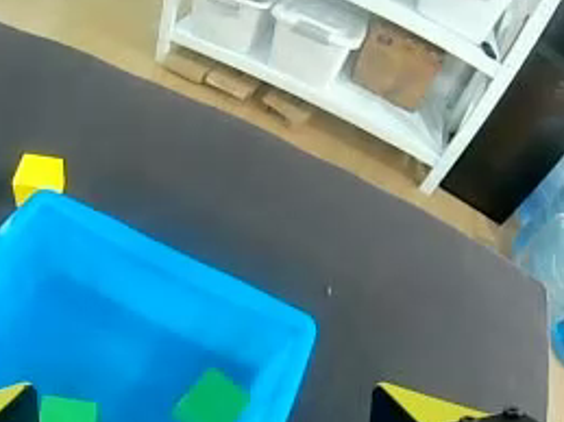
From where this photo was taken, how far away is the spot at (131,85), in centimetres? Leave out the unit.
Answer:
41.6
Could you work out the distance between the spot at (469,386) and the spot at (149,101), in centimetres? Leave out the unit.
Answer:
37.0
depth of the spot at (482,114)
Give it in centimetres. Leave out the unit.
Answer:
134.9
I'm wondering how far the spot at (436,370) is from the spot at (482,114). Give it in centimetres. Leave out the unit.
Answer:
123.1
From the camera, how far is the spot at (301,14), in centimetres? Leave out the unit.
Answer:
139.4
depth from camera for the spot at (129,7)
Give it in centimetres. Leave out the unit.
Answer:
185.8
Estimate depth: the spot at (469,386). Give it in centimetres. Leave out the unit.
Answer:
31.9
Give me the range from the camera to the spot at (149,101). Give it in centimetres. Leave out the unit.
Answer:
40.8
